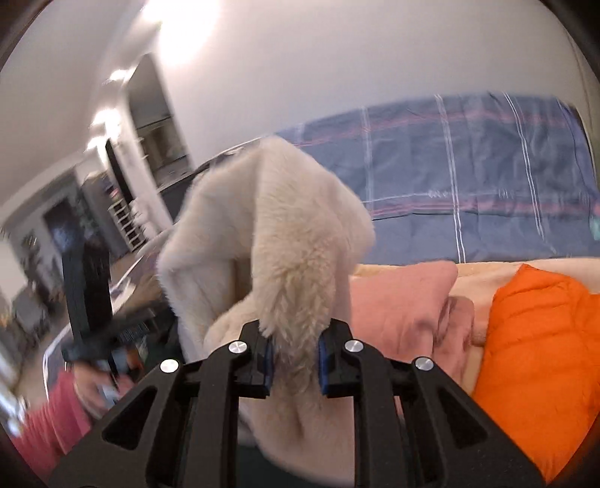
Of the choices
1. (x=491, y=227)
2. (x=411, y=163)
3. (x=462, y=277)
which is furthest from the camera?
(x=411, y=163)

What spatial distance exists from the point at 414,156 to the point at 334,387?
77.8 cm

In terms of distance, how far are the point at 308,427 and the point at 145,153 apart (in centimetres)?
342.6

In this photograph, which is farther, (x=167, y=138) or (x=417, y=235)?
(x=167, y=138)

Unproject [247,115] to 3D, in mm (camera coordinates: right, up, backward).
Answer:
(-276, 711, -1124)

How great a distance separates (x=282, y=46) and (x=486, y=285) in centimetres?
124.3

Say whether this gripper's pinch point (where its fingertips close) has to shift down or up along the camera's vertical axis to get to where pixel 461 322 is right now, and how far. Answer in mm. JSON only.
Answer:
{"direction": "down", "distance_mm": 68}

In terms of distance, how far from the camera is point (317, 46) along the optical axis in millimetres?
759

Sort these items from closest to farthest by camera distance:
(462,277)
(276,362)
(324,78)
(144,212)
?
1. (276,362)
2. (462,277)
3. (324,78)
4. (144,212)

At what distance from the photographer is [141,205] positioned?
8.581 feet

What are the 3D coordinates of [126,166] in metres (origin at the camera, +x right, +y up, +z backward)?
(-2.360, 1.059, -2.408)

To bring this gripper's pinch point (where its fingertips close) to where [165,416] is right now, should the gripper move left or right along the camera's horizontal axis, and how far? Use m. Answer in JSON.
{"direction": "left", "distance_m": 0.039}

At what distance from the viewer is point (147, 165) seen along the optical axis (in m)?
2.352

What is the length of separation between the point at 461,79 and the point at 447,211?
55.5 centimetres

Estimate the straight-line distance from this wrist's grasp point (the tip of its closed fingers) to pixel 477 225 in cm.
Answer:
65.2

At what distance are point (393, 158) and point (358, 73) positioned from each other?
421mm

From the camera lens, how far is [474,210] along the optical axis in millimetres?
535

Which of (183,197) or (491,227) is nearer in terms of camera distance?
(491,227)

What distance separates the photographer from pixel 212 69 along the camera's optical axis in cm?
107.5

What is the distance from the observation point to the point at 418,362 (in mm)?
65

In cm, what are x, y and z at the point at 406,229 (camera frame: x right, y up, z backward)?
(33.3, 4.3, -64.9)

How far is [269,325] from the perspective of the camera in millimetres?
91

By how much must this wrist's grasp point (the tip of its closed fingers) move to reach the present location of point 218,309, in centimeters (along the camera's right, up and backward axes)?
(-5.0, -0.5, -0.5)

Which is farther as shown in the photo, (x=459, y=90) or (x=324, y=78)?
(x=324, y=78)

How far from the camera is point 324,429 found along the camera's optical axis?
0.087 metres

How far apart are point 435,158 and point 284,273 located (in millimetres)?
749

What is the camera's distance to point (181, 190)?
9.010ft
